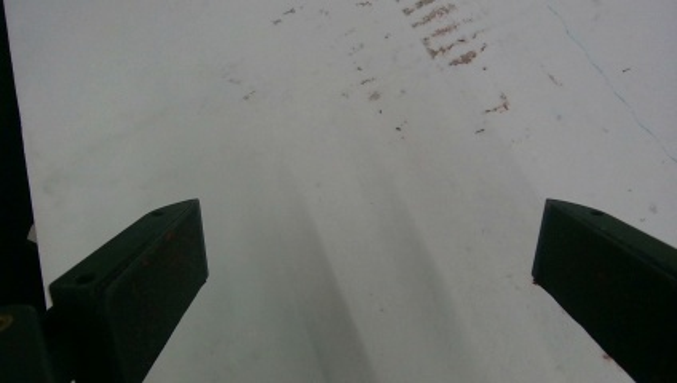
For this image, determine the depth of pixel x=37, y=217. about 17.3 cm
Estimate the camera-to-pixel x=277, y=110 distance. about 18.5 cm
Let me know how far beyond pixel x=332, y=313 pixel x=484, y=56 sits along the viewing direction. about 3.8 cm
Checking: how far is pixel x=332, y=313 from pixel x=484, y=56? about 15.6 cm
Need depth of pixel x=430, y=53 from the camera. about 19.1 cm
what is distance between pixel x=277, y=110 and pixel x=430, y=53 about 9.0 cm
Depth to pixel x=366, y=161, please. about 17.3 cm
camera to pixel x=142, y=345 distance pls about 6.5 cm
